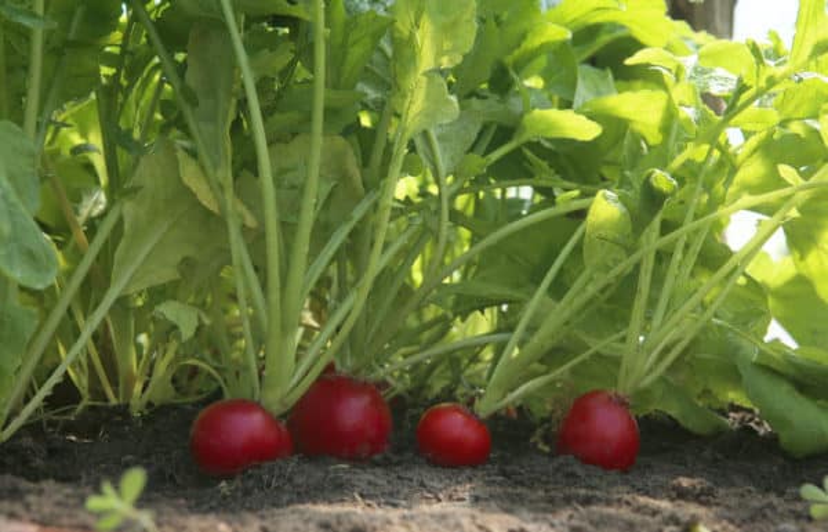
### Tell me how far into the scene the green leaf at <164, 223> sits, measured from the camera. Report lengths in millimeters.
557

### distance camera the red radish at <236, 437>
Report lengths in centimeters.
52.0

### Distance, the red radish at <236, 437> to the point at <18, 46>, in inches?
6.5

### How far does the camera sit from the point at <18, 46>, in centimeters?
58.3

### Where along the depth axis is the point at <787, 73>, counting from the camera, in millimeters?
563

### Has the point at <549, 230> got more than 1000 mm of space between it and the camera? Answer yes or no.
no

